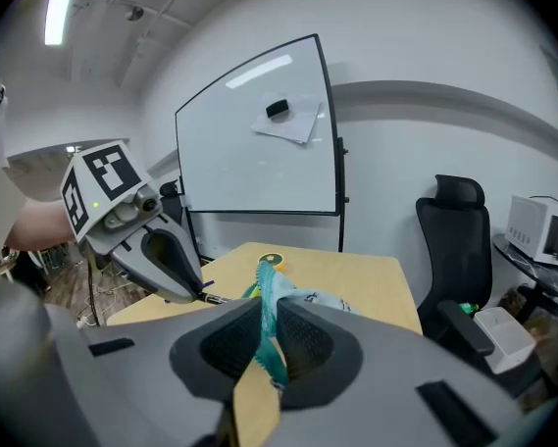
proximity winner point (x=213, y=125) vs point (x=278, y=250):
point (x=278, y=250)
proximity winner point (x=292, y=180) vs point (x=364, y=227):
point (x=292, y=180)
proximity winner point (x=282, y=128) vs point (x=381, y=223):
point (x=282, y=128)
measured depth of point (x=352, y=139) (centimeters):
74.1
